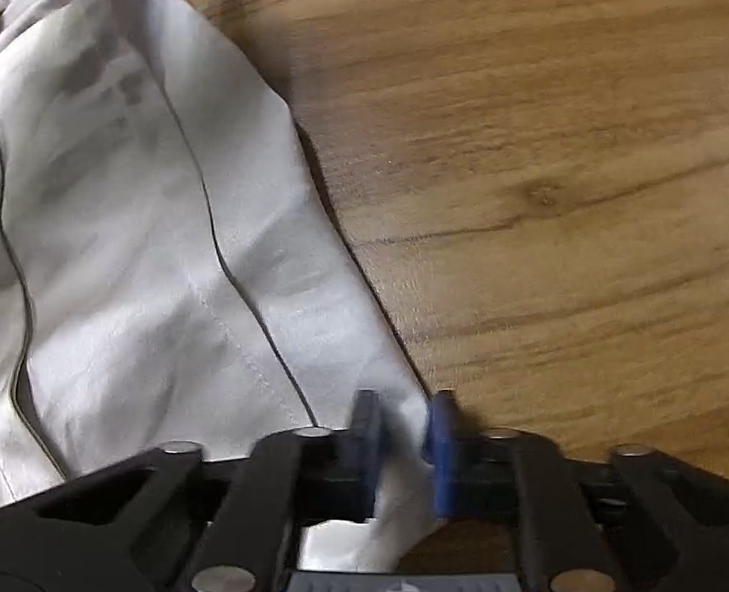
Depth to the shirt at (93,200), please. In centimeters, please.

22.6 cm, roughly.

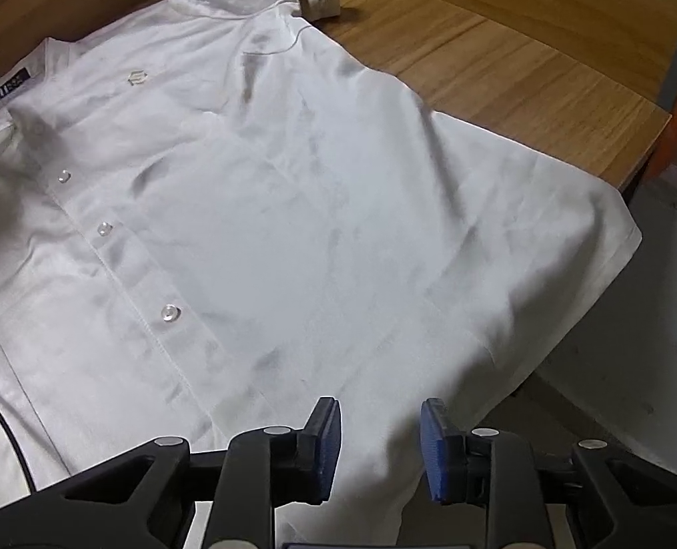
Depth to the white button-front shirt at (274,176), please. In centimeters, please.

34.9 cm, roughly.

